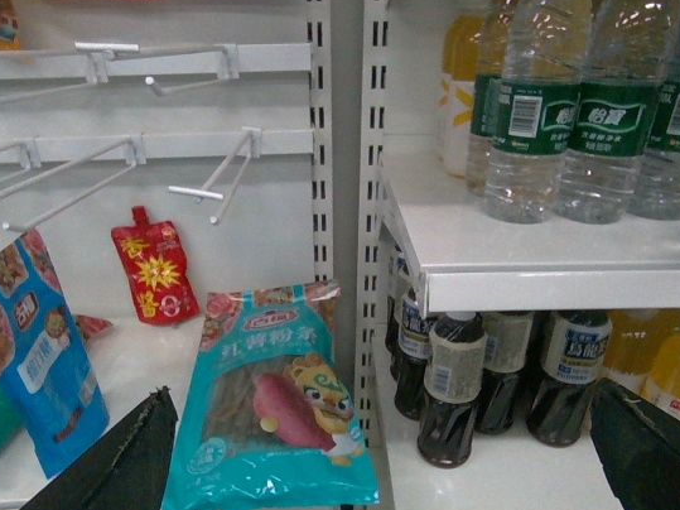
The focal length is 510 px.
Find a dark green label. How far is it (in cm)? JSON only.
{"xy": [538, 110], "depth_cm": 40.2}
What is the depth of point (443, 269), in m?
0.386
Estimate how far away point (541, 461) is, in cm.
60.0
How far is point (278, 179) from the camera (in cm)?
69.4
